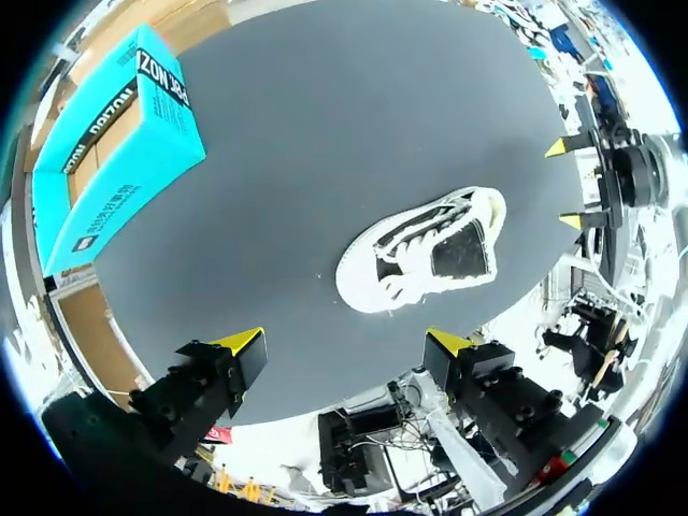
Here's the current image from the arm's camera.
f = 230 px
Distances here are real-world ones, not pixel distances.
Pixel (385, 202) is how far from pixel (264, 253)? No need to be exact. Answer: 7 inches
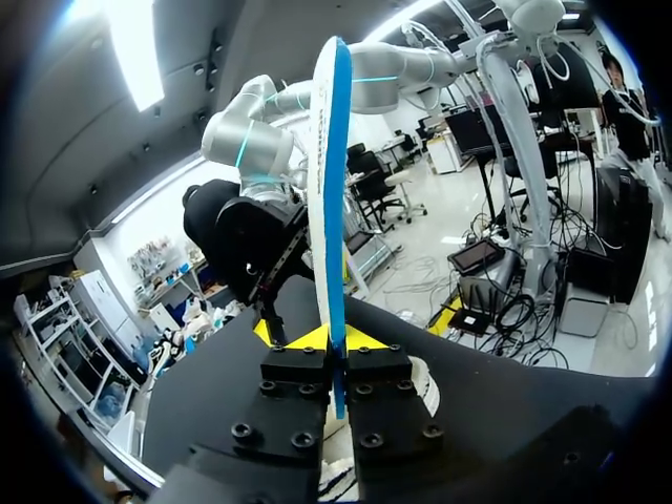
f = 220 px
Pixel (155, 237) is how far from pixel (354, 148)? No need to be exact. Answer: 168 inches
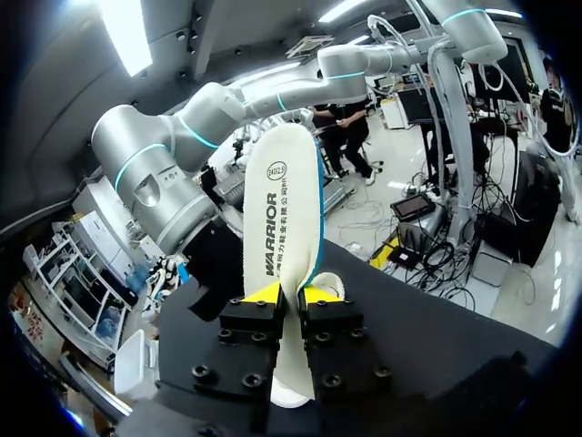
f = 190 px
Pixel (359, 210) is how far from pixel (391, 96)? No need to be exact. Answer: 118 inches
